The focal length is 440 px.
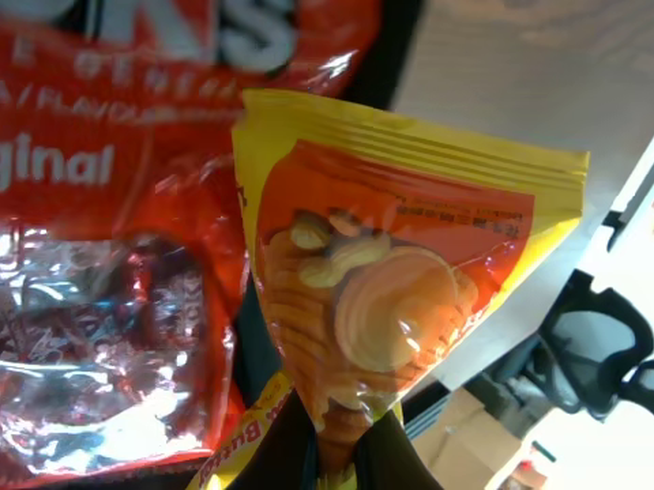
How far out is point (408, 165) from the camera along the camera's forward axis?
7.2cm

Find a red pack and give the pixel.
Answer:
[59,272]

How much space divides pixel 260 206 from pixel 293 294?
16mm

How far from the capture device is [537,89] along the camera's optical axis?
0.31 m

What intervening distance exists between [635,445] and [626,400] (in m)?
1.14

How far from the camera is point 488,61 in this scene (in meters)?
0.26

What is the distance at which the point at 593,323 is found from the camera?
1.59 m

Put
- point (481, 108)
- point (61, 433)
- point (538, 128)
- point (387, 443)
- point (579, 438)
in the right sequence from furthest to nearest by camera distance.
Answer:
point (579, 438), point (538, 128), point (481, 108), point (61, 433), point (387, 443)

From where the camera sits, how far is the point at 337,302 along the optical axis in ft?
0.23

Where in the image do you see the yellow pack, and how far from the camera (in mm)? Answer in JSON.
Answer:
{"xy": [405, 285], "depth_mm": 71}

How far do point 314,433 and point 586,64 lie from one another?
38.4 centimetres

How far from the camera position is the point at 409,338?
0.07m

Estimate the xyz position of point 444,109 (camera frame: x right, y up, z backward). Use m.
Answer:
(0.067, 0.077, -0.252)

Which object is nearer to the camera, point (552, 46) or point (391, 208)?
point (391, 208)

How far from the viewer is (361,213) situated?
0.07m

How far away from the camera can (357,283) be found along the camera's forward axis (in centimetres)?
7.1

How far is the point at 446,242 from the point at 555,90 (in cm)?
32.5

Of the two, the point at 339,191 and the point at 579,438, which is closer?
the point at 339,191

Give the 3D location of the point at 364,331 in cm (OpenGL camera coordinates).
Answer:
(0.6, -1.4, -7.1)
